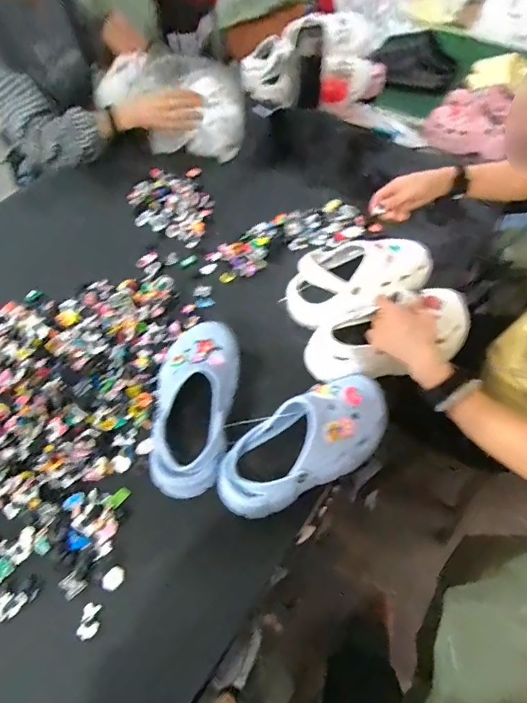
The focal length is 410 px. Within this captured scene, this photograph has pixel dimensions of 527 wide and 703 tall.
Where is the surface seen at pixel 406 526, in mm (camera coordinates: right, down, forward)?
(472, 575, 1321)

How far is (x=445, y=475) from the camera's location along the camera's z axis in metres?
1.314

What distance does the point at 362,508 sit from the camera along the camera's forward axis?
54.06 inches

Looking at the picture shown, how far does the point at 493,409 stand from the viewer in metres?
0.531

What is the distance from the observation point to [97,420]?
62.9cm

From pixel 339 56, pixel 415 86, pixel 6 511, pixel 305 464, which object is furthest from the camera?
pixel 415 86

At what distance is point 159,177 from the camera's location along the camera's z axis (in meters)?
0.973

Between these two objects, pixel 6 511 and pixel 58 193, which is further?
pixel 58 193

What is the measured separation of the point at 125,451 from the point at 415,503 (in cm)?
106.7

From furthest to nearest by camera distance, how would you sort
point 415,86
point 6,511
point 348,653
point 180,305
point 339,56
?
point 415,86
point 339,56
point 348,653
point 180,305
point 6,511

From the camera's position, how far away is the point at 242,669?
3.520ft

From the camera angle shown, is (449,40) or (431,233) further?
(449,40)

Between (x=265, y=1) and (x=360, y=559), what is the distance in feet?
7.281

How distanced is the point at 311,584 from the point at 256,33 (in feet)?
7.324

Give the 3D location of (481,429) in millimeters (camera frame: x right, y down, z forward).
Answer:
(288, 104, 536)

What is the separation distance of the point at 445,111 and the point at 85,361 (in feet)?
3.817

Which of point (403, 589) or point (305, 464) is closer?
point (305, 464)

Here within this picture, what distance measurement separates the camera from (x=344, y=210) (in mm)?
887

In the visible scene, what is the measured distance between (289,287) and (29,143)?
0.753m

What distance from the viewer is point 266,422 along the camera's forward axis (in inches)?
21.45

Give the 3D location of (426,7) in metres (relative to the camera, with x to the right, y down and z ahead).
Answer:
(0.657, -1.378, 1.712)

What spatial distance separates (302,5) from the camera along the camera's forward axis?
70.96 inches

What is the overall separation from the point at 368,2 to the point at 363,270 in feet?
5.011
